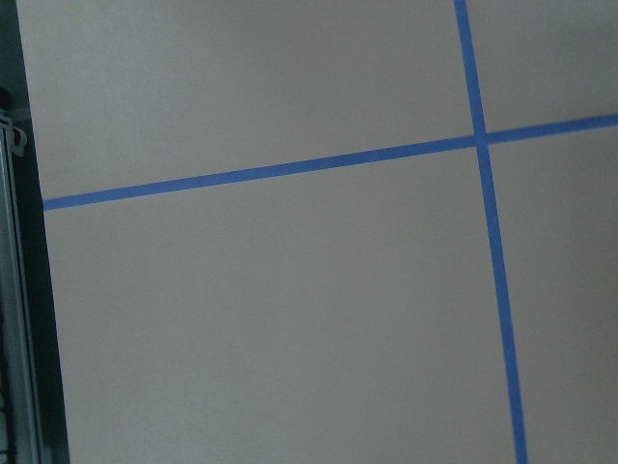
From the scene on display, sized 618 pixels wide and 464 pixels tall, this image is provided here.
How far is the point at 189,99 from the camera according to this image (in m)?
0.418

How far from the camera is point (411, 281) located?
399 mm

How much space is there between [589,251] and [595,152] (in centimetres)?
8.8

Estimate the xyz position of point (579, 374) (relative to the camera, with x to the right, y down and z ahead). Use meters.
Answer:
(0.235, 0.122, 0.388)

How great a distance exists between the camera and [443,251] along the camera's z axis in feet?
1.307

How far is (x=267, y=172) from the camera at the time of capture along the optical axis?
412mm

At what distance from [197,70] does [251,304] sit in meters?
0.223

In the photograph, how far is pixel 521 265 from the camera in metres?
0.394

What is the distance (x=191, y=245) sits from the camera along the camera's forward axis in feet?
1.352

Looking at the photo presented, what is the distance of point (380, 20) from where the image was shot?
0.411 m

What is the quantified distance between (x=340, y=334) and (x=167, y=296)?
0.531 feet

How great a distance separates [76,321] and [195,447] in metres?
0.159

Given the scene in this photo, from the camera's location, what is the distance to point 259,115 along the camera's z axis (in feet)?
1.357

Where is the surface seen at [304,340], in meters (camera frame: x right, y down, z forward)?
(-0.004, 0.096, 0.403)

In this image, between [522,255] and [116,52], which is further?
[116,52]

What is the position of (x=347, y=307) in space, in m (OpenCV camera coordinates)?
(0.034, 0.066, 0.402)

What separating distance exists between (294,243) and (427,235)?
0.119 meters

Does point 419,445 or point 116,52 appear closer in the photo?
point 419,445

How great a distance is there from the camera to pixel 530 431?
0.388 m

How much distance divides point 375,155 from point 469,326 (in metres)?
0.174
